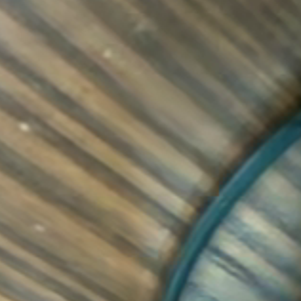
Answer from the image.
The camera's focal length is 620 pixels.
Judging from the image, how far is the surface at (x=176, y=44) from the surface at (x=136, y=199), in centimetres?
2.1 cm.
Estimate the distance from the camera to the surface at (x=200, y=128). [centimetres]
6.8 cm.
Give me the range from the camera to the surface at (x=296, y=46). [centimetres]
6.1 cm.
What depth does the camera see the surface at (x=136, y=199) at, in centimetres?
7.5 cm.
